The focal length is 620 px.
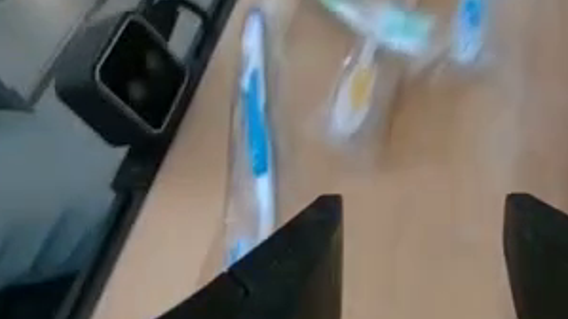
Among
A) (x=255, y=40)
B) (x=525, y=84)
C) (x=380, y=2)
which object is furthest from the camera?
(x=255, y=40)

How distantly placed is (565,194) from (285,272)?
0.14 metres

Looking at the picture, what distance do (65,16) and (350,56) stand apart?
2.29 metres

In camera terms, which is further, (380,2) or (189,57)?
(189,57)

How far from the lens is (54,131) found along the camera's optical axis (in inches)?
31.31

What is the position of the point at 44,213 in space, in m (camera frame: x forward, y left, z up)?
(0.759, 0.274, -0.061)

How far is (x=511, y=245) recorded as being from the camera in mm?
99

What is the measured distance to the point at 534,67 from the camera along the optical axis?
0.22 m

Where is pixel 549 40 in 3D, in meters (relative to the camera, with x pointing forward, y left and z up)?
(0.227, -0.104, 0.046)

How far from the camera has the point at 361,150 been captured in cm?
24.1

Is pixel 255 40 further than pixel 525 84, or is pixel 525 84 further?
pixel 255 40

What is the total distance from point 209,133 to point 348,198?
0.291ft

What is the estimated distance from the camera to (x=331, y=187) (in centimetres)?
23.7

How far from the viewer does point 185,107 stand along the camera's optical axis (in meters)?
0.31

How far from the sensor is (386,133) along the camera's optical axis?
240mm

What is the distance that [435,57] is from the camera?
249mm

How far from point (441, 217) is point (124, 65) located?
0.510 ft

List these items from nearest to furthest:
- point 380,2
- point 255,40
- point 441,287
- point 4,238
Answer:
point 441,287 < point 380,2 < point 255,40 < point 4,238

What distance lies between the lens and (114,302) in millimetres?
256

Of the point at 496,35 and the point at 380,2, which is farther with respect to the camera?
the point at 380,2

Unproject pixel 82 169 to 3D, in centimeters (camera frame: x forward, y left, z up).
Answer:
(77.0, 23.6, -1.0)

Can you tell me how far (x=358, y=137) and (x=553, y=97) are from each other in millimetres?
77

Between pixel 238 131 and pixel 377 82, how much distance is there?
0.220 feet
